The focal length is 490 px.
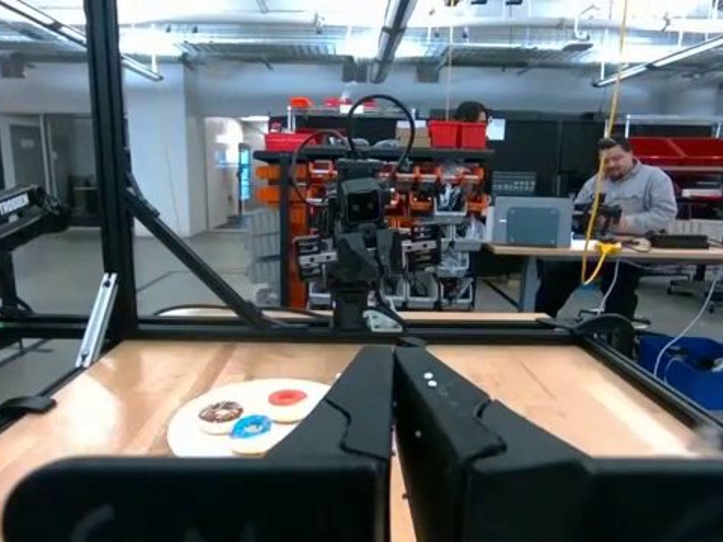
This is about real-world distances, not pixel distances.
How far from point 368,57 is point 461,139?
9.480 ft

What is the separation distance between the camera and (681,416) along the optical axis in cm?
55.5

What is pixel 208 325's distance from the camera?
777mm

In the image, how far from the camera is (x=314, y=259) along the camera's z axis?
61.5 centimetres

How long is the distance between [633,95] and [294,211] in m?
3.993

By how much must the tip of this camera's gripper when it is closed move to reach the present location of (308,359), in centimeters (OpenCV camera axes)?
(-8.4, 10.8, 59.4)

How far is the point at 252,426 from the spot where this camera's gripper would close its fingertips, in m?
0.407

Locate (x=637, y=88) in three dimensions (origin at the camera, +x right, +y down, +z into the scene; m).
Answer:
(2.689, -1.785, 4.852)

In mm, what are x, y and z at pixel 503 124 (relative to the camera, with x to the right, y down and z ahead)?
(1184, -1228, 4138)

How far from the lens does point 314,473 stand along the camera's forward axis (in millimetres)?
35

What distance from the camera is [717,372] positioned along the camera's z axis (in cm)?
231.4

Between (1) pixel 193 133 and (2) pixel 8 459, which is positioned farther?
(1) pixel 193 133

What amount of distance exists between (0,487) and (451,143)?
214.1 cm

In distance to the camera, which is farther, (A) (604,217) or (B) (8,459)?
(A) (604,217)

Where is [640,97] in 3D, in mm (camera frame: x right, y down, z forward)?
(2722, -1700, 4860)

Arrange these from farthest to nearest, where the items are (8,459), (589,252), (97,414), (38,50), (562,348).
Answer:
(38,50), (589,252), (562,348), (97,414), (8,459)

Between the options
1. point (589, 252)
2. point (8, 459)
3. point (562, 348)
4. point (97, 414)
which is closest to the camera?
point (8, 459)

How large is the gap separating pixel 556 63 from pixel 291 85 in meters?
2.549

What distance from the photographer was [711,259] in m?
2.276

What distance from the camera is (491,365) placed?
695mm

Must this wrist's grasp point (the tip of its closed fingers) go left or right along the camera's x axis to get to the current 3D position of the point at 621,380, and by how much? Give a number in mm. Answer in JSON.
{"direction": "right", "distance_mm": 334}

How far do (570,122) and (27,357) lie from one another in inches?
169.36

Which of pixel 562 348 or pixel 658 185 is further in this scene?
pixel 658 185

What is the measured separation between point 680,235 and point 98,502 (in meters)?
2.850

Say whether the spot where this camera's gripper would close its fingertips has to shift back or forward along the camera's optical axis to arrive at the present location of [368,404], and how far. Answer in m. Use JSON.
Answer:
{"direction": "back", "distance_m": 0.037}

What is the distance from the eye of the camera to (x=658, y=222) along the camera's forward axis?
7.919ft

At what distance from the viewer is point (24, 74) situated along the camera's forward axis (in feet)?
15.101
